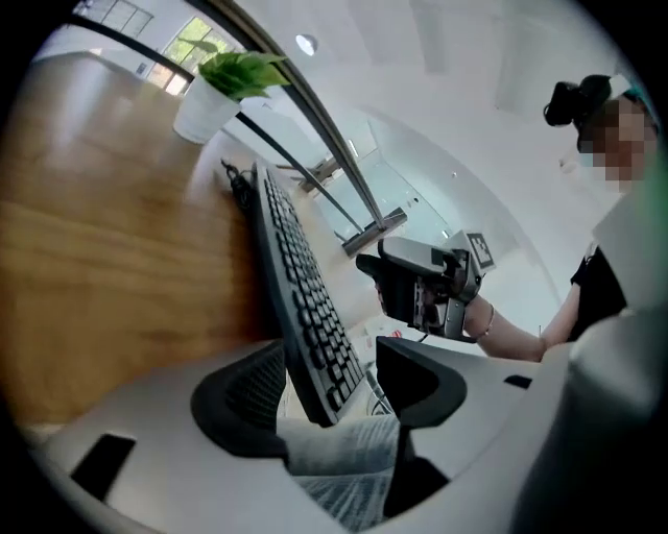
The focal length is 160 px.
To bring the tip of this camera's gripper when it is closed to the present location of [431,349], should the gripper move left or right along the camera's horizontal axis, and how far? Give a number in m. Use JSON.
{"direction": "right", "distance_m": 0.037}

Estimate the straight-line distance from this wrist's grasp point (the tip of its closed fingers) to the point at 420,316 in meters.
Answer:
0.158

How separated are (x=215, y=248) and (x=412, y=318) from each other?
269 millimetres

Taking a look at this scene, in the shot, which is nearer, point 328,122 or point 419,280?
point 419,280

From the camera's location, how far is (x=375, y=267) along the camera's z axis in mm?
222

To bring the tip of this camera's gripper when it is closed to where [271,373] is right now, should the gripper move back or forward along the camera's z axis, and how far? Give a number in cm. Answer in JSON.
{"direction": "back", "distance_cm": 3.8}

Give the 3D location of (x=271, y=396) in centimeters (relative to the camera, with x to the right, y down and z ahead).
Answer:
(-3.4, 7.5, 6.9)

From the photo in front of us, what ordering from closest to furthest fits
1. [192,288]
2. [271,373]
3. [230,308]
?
[271,373], [192,288], [230,308]

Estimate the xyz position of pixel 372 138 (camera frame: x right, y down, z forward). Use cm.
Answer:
(96.8, -306.0, 320.4)

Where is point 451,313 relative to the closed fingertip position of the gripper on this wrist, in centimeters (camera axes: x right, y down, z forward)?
(14.0, 1.0, 5.5)

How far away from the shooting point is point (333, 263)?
45.6 cm

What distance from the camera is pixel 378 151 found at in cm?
360.5

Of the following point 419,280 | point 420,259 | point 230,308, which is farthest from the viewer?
point 419,280

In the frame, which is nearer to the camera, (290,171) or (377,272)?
(377,272)

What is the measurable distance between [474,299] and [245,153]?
1.954 ft

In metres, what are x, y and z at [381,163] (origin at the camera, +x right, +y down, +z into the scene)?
(1.331, -2.720, 3.768)

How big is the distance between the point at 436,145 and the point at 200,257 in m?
2.523

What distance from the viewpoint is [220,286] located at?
126 mm

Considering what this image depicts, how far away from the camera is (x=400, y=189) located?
3.517 metres

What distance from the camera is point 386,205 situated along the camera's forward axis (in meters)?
3.595

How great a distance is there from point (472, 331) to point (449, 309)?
0.189 feet

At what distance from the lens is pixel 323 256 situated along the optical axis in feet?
1.379

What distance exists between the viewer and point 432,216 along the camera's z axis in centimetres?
318.4

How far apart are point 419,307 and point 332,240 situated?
440 millimetres

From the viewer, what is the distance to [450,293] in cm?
17.2

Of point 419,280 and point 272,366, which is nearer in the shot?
point 272,366

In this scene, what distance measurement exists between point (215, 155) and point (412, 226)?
12.368 ft
